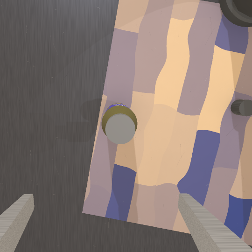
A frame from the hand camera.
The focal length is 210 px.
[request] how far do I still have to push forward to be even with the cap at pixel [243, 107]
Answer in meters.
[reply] 0.197
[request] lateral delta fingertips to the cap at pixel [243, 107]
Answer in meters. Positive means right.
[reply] 0.204
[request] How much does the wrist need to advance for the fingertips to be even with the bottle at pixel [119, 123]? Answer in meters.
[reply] 0.091
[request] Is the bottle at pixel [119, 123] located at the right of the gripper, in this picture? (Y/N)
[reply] Y
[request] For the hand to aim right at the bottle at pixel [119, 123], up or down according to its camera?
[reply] up
